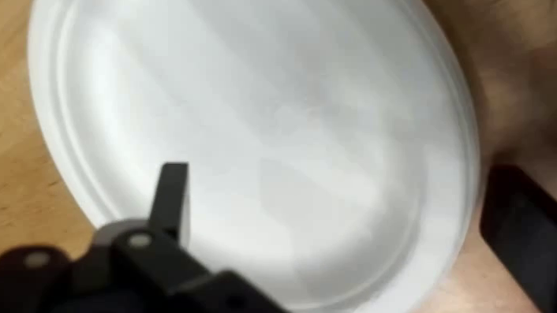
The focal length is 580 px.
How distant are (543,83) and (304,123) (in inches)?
2.48

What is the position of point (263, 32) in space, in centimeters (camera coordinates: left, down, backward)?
(0.4, -3.5, -16.2)

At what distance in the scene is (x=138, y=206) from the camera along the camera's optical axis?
8.82 inches

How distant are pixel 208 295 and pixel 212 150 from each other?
106mm

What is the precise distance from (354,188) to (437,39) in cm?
5.4

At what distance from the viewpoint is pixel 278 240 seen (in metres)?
0.196

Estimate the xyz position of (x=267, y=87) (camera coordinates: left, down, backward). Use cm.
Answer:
(0.3, -2.1, -17.2)

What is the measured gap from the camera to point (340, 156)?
172mm

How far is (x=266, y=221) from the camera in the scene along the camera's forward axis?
0.196m

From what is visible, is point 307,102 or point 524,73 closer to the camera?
point 524,73

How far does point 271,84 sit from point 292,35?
0.018 meters

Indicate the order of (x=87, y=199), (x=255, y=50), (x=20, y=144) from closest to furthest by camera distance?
(x=255, y=50) < (x=87, y=199) < (x=20, y=144)

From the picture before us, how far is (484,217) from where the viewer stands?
169 millimetres

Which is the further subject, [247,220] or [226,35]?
[247,220]

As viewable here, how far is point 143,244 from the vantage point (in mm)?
113

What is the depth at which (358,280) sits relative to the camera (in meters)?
0.178

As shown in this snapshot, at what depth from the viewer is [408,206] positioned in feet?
0.526

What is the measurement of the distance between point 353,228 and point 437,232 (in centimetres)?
2.9

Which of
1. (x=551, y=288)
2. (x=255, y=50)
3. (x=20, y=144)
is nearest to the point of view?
(x=551, y=288)

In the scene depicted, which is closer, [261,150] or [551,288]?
[551,288]

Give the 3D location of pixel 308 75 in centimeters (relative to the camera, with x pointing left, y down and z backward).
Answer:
(-0.8, -2.3, -16.3)

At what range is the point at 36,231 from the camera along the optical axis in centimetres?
28.9
